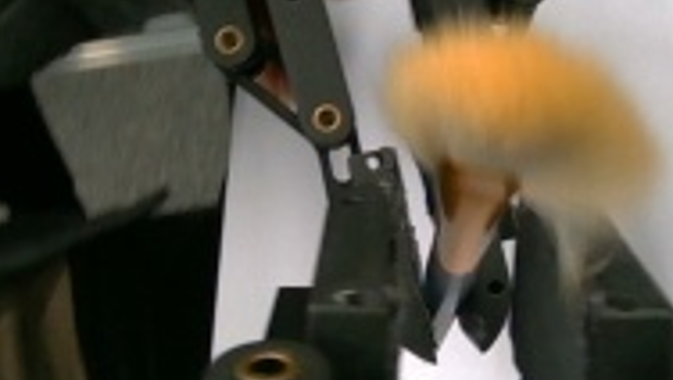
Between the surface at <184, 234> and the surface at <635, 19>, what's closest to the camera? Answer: the surface at <635, 19>
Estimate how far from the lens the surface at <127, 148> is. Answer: 119.9 centimetres
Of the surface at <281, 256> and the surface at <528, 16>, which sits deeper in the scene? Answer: the surface at <281, 256>
